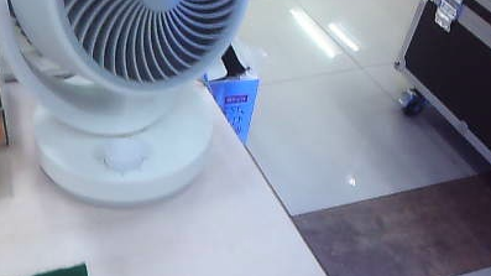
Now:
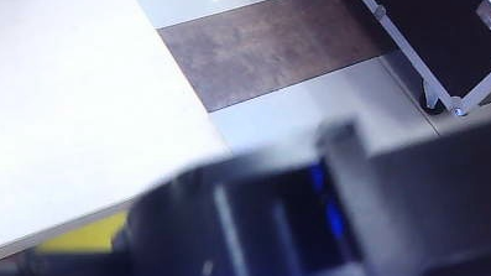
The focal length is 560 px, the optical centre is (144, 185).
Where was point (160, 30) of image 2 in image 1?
[297, 217]
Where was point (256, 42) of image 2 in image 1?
[402, 232]
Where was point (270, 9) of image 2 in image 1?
[415, 198]
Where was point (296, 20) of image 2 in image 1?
[445, 210]
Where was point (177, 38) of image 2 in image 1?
[315, 225]
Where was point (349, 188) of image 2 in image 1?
moved
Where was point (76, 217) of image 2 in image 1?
out of view
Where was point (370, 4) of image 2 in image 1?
out of view
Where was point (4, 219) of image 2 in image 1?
out of view
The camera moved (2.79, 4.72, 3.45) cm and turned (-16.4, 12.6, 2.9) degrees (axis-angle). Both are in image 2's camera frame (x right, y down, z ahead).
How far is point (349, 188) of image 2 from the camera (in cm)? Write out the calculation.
Match in image 1: it moved, so can't triangulate
Depth by eye: about 14.0 cm
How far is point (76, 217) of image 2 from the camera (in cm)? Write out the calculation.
Match in image 1: out of view, so can't triangulate
Depth by eye: about 44.9 cm
